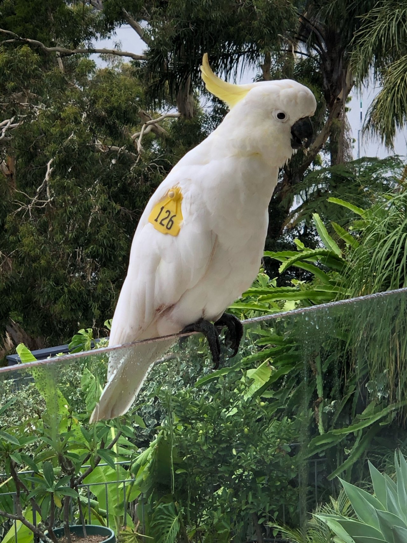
How much does the yellow wing tag at pixel x=168, y=212 measure along its longest side in m? Tell me briefly. Lengthwise, the yellow wing tag at pixel x=168, y=212 comes in at around 0.056 meters.
Depth to the yellow wing tag at pixel x=168, y=212, please. [m] Tell me briefly. The yellow wing tag at pixel x=168, y=212 appears at a camera distance of 1.053 meters.
Looking at the yellow wing tag at pixel x=168, y=212, how wide is it in m? Tell me briefly. The width across the yellow wing tag at pixel x=168, y=212 works out to 0.036 meters.
